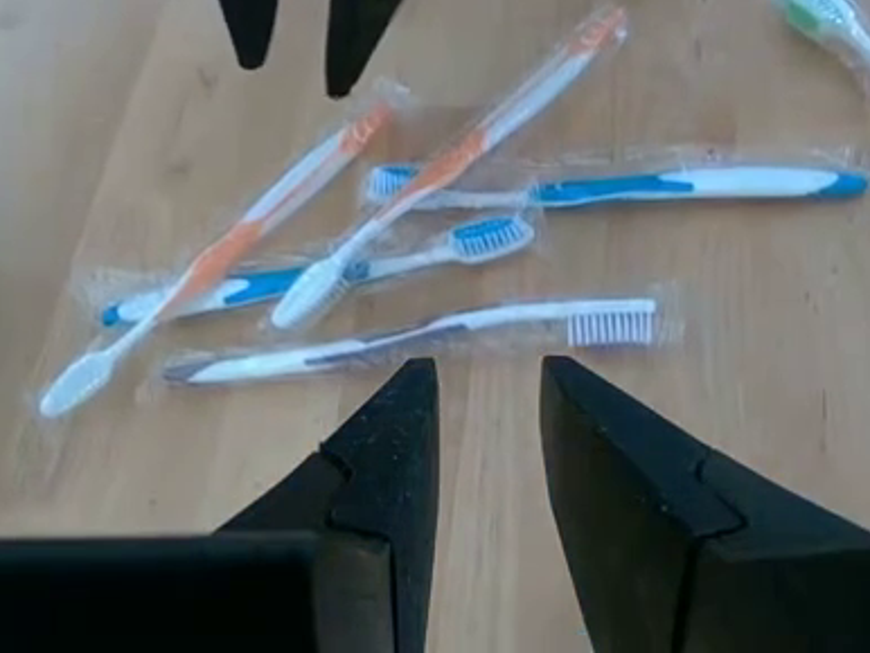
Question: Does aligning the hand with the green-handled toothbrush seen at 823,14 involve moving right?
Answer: Yes

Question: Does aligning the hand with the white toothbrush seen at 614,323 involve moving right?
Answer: Yes

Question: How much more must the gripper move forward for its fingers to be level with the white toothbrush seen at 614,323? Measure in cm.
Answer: 13.5 cm

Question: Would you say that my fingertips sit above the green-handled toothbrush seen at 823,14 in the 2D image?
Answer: No

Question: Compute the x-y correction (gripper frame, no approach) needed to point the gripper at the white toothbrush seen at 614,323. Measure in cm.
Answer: Right: 5.8 cm / down: 5.4 cm

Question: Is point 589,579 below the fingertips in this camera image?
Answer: Yes

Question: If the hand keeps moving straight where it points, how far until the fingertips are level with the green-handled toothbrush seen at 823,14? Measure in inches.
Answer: 8.0 in

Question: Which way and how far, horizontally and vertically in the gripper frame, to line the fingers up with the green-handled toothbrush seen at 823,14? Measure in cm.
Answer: Right: 14.8 cm / up: 4.7 cm

